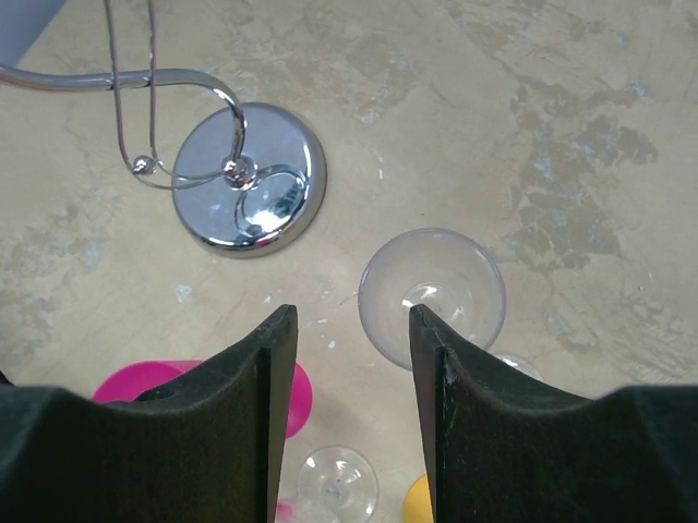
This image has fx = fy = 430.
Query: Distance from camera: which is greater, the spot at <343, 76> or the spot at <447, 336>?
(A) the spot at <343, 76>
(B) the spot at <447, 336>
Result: A
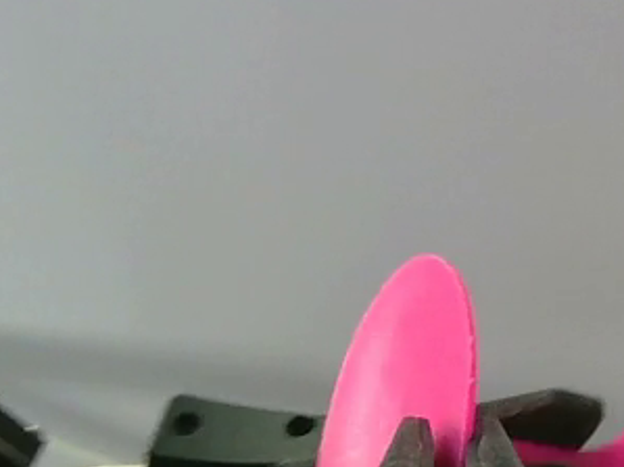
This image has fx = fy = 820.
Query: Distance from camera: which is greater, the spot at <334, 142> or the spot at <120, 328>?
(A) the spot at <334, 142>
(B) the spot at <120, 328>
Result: B
